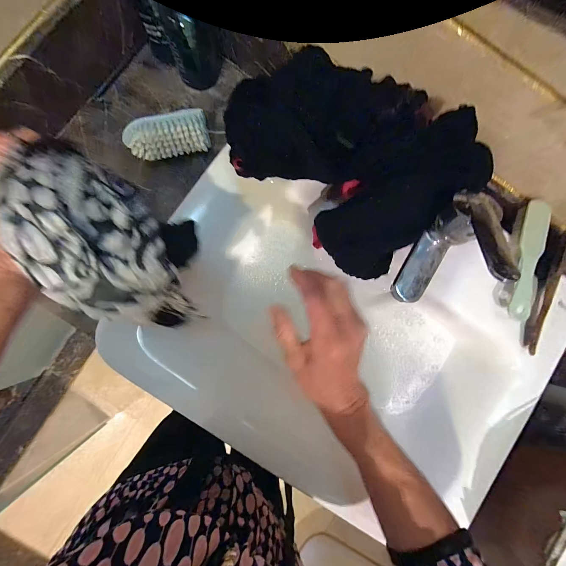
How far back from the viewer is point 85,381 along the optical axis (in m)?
0.929

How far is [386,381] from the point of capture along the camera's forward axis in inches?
16.31

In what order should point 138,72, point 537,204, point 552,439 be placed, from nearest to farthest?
1. point 537,204
2. point 138,72
3. point 552,439

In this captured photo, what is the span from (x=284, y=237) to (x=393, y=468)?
12.07 inches

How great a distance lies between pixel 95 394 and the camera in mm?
936

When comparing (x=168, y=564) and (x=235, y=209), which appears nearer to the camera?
(x=168, y=564)

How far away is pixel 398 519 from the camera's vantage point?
0.219 meters

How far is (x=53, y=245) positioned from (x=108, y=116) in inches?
13.77

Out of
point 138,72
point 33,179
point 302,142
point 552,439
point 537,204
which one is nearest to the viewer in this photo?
point 33,179

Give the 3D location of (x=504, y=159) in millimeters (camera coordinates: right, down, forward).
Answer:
(267, -149, 317)

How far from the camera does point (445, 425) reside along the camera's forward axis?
0.371 metres

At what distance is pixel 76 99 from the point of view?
1.226 ft

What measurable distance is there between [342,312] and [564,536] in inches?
12.38

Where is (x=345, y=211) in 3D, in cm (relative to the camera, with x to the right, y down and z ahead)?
(7.4, -8.5, 31.5)

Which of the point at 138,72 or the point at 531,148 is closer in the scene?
the point at 531,148

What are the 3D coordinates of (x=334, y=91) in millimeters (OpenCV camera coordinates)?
(51, -191, 263)

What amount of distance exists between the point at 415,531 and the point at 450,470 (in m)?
0.188

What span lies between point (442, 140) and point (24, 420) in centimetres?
132.9

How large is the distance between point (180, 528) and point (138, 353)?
0.182 metres

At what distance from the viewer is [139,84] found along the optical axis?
1.303 feet

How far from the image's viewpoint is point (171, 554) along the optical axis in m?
0.188

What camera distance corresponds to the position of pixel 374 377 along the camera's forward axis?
0.412 meters

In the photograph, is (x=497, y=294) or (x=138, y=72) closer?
(x=497, y=294)
